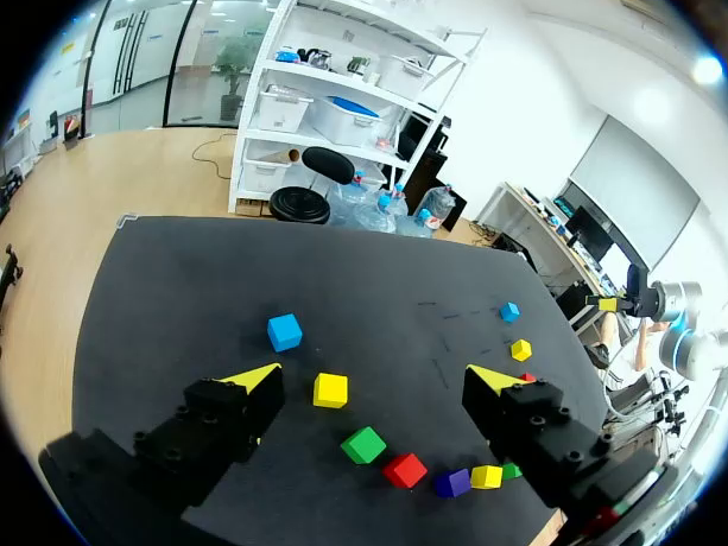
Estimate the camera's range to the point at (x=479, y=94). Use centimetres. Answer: 172.2 cm
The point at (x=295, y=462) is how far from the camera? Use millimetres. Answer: 190 mm
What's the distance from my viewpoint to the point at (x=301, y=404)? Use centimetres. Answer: 23.9 cm
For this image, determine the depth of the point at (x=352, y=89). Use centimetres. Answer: 141.1 cm
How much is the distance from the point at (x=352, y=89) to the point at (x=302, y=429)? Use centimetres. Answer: 187.8 cm
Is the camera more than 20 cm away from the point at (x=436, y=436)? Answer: Yes
